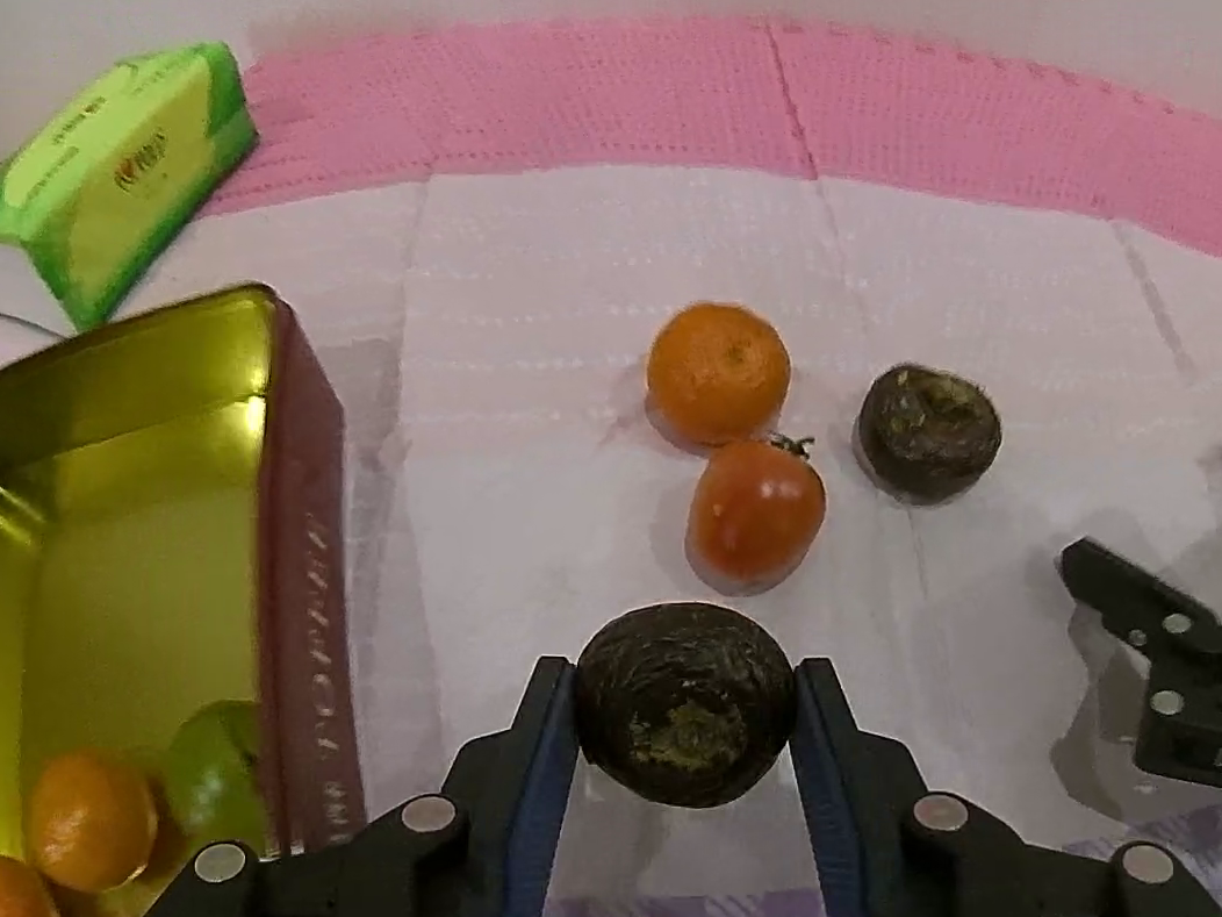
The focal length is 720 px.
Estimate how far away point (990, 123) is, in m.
0.299
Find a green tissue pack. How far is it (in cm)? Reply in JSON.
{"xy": [109, 193], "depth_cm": 19.5}
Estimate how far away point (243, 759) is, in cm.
12.1
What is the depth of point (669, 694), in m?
0.106
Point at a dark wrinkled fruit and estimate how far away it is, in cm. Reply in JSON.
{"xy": [682, 716], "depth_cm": 10.6}
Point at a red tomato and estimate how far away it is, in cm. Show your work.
Location: (753, 513)
Endpoints: (720, 584), (785, 451)
Apparent span = √((785 - 720)² + (584 - 451)²) = 148 px
True span ≈ 3.5 cm
Depth = focal length · true span / apparent span = 720 · 3.5 / 148 = 17.0 cm
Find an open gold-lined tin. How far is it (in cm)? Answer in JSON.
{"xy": [109, 427], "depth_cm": 18.3}
